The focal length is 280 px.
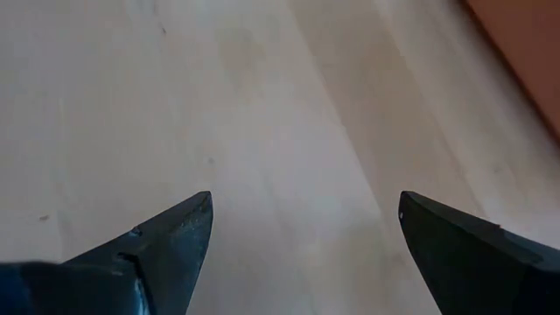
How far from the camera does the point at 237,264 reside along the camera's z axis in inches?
4.95

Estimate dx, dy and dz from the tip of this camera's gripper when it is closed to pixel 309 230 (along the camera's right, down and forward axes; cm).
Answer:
(0.3, 1.5, 2.2)

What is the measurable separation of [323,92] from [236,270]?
3.87 inches

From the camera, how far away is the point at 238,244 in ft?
0.421

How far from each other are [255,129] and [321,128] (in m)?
0.033

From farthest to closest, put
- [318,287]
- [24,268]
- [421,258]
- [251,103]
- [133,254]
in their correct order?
[251,103]
[318,287]
[421,258]
[133,254]
[24,268]

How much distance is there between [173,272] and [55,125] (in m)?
0.114

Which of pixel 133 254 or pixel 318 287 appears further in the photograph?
pixel 318 287

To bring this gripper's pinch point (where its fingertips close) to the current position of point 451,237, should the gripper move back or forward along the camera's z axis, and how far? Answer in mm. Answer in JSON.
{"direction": "back", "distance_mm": 31}

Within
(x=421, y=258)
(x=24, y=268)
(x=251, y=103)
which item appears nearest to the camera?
(x=24, y=268)

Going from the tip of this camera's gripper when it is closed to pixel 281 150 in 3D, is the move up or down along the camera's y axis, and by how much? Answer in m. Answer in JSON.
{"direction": "up", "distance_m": 0.022}

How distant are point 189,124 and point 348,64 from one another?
0.092 metres

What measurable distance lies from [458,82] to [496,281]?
0.127 meters

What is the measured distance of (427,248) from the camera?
0.090 m

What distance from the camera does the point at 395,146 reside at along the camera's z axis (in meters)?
0.145

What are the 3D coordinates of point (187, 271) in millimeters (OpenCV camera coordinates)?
(-27, 34, 84)

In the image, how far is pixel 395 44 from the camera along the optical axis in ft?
0.535

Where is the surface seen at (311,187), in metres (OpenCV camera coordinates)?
(0.015, 0.014, 0.137)

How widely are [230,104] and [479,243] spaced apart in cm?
11.8

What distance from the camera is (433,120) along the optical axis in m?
0.151

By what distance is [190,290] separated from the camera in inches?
3.41

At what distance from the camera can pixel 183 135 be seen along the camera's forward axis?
0.141m

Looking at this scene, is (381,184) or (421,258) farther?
(381,184)

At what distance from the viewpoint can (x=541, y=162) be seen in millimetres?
147

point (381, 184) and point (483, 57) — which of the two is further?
point (483, 57)

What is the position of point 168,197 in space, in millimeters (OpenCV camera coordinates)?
(-52, 18, 133)

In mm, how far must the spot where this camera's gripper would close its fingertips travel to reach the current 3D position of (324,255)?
33
